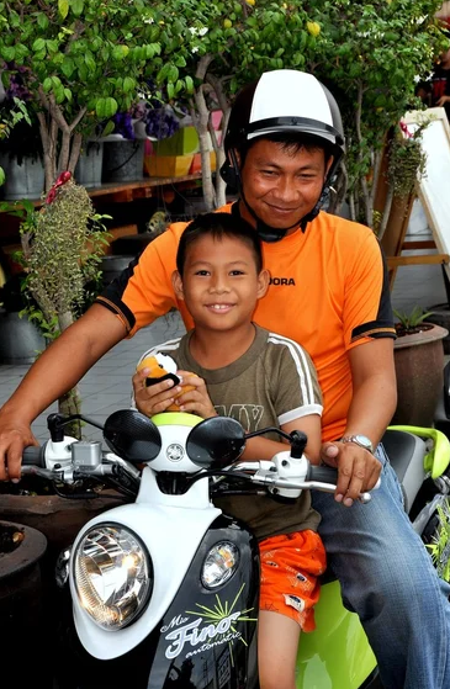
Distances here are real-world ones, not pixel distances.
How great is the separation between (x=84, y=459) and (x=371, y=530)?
81 centimetres

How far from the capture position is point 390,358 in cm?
288

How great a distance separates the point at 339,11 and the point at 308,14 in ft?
1.16

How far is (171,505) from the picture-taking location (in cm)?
224

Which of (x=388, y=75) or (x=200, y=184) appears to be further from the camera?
(x=200, y=184)

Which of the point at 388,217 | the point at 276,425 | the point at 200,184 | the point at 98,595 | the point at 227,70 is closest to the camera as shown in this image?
the point at 98,595

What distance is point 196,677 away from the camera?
6.98 ft

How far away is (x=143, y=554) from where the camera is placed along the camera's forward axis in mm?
2114

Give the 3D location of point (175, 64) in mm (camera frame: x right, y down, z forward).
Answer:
(-204, -1158, 4539)

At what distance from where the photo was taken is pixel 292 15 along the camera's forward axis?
5389mm

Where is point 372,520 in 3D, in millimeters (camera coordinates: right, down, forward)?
(368, 439, 2730)

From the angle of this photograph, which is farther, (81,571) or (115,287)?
(115,287)

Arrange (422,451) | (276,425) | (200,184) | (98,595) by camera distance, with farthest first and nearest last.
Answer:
(200,184)
(422,451)
(276,425)
(98,595)

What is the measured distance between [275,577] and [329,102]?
1229 millimetres

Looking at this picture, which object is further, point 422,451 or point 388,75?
point 388,75

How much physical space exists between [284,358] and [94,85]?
200cm

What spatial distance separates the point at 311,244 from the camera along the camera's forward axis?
302 centimetres

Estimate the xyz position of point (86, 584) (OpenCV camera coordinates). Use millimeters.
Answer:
(-267, 465, 2120)

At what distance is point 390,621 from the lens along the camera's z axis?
8.60ft

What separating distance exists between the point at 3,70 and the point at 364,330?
2.26 metres

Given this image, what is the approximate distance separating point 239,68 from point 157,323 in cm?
364

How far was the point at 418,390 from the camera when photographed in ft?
20.9

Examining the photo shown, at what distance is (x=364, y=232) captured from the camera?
9.98 feet
